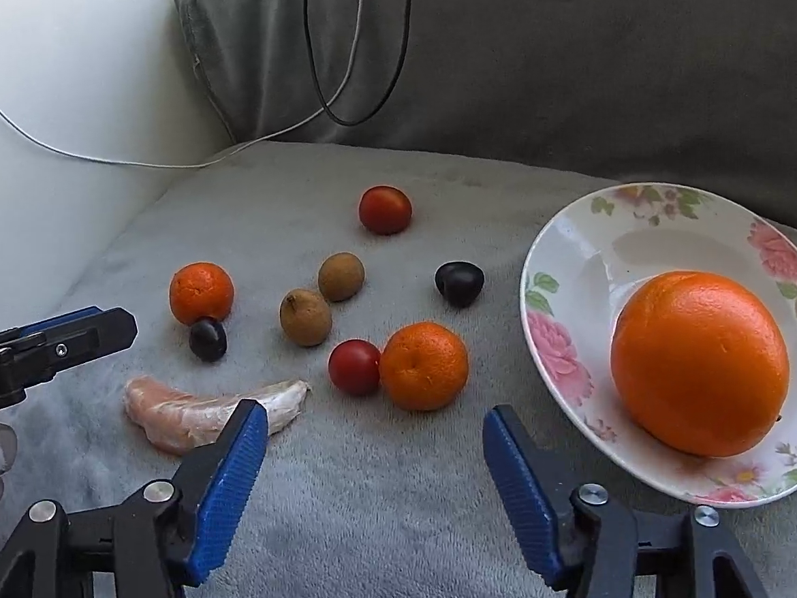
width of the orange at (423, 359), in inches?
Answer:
My estimate is 1.4 inches.
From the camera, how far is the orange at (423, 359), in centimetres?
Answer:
16.1 centimetres or so.
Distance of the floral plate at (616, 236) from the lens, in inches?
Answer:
It's roughly 7.6 inches from the lens.
